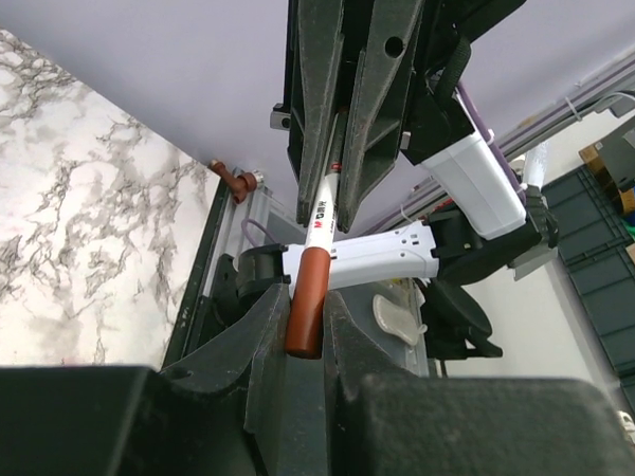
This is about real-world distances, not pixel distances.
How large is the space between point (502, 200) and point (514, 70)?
0.326 meters

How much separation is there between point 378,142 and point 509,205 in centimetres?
28.0

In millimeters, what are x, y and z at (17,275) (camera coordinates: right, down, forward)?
(-330, 41, 451)

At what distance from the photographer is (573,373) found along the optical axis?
80.70 inches

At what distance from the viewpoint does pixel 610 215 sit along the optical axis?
7.342ft

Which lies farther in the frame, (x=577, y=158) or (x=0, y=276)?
(x=577, y=158)

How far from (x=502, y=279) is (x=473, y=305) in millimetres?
1436

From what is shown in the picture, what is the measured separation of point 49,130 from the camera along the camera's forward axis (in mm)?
567

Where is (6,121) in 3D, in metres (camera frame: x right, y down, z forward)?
(-0.398, -0.150, 0.530)

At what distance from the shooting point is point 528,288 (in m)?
2.417

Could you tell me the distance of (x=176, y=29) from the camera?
0.619 meters

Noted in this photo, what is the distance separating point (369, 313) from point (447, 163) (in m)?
0.573

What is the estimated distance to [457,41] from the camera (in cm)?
27.8

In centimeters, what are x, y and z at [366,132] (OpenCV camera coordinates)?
(2.0, -4.3, 17.2)

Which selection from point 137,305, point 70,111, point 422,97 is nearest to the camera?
point 422,97

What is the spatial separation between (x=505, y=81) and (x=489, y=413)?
729mm

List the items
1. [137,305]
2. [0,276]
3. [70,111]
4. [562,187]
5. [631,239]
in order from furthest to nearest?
1. [562,187]
2. [631,239]
3. [70,111]
4. [137,305]
5. [0,276]

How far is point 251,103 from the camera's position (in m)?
0.705

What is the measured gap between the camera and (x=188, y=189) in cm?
70.3

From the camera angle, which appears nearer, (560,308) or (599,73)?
(599,73)

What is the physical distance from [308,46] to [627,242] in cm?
250.9

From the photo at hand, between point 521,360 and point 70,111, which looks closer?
point 70,111

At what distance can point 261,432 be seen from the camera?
0.083 m
